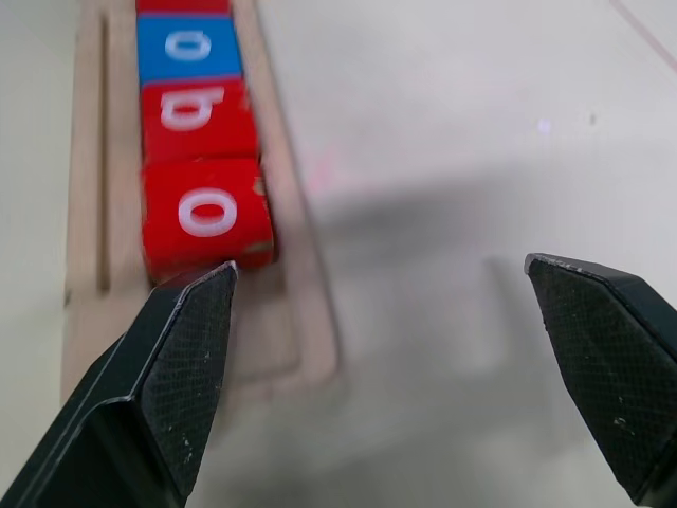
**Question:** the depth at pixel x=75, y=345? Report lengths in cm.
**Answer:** 9.4 cm

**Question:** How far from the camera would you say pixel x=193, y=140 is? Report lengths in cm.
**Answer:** 11.7 cm

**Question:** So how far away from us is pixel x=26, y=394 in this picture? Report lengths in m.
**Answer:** 0.090 m

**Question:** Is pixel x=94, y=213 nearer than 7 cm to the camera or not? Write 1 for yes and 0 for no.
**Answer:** 0

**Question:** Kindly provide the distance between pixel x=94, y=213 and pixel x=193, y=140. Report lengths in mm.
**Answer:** 33 mm

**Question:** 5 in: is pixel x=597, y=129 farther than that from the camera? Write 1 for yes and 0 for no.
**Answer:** 1

